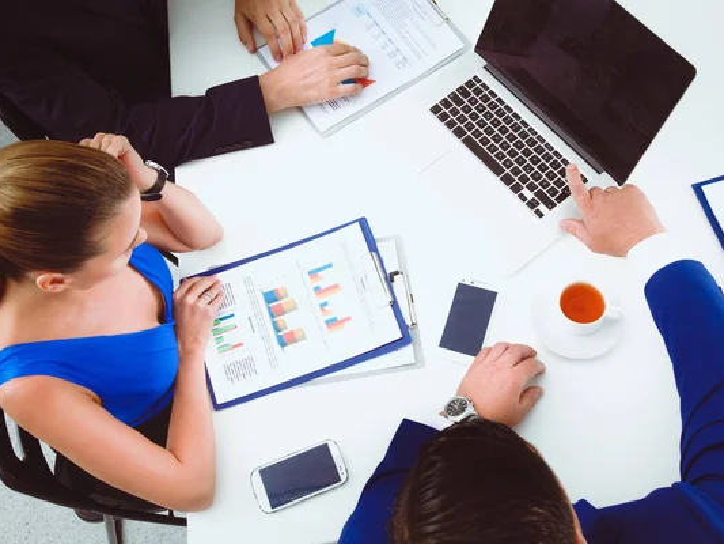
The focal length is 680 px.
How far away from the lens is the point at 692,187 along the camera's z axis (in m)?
1.22

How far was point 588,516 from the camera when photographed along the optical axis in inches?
37.6

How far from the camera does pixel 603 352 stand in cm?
110

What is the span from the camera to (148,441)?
1052mm

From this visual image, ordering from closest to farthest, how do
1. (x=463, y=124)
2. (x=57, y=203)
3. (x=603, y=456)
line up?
(x=57, y=203)
(x=603, y=456)
(x=463, y=124)

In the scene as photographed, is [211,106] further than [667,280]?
Yes

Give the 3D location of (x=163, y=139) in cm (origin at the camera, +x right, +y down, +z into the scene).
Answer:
(-38, -25, 130)

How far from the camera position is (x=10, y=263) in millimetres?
951

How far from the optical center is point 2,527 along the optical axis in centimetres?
186

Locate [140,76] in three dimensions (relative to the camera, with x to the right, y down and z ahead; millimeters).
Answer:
(-488, -429, 1499)

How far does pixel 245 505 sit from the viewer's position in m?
1.05

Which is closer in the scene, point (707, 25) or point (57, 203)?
point (57, 203)

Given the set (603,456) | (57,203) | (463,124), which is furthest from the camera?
(463,124)

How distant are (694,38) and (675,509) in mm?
906

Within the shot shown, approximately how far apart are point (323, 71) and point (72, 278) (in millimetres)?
602

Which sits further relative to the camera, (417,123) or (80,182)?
(417,123)

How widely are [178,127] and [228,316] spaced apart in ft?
1.28

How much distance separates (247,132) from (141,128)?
21 cm

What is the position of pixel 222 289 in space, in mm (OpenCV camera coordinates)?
(-247, 30, 1199)

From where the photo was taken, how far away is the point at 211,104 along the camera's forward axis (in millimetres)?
1304

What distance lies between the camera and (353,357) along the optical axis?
3.72ft

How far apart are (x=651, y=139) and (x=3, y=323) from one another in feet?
3.41

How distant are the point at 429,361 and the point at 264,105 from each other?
22.5 inches
